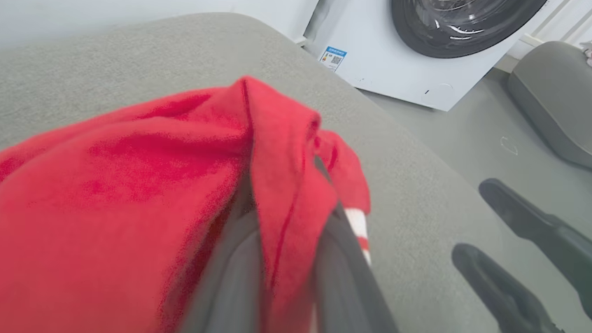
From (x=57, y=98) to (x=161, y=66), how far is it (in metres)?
0.104

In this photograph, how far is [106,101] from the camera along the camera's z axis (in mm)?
282

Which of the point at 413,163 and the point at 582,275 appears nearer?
the point at 582,275

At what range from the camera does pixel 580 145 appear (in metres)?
1.607

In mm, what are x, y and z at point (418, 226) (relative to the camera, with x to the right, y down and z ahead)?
(125, 61, 352)

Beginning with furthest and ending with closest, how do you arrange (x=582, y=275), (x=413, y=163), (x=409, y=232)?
(x=413, y=163) → (x=409, y=232) → (x=582, y=275)

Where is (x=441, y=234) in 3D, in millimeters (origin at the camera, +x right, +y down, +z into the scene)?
(151, 70, 360)

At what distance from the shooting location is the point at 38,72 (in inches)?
11.01

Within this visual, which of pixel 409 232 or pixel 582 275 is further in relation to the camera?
pixel 409 232

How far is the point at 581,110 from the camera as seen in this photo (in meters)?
1.555

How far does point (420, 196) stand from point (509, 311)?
0.276 meters

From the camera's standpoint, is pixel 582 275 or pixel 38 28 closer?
pixel 582 275

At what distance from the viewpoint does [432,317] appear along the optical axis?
29.1 centimetres

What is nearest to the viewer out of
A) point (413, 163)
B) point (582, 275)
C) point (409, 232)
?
point (582, 275)

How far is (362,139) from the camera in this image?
1.334 ft

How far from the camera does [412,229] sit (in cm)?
34.3

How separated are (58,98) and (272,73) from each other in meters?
0.228

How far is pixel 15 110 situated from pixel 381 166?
0.336 m

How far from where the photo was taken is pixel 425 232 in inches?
13.79

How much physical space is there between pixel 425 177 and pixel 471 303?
0.491ft

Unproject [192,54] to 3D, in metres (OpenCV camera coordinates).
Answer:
(-0.116, -0.125, 0.377)

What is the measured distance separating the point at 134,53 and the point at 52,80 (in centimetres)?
8.6

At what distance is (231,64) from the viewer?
396 mm
